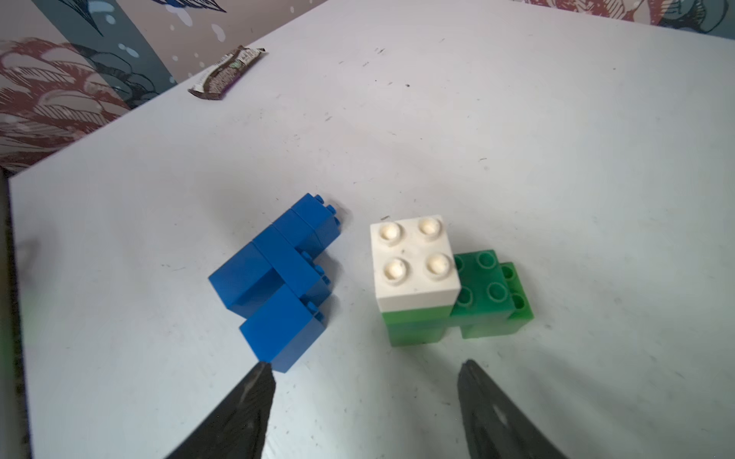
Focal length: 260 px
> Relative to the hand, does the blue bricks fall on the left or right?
In this image, the blue bricks sit on the gripper's left.
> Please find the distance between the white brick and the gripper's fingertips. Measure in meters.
From the end effector fingertips to the white brick it is 0.042 m.
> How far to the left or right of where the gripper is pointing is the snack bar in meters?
The horizontal offset in the image from the tool tip to the snack bar is 0.212 m to the left.
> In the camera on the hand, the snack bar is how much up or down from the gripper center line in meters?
Viewed through the wrist-mounted camera, the snack bar is displaced vertically from the gripper's boresight by 0.104 m up.
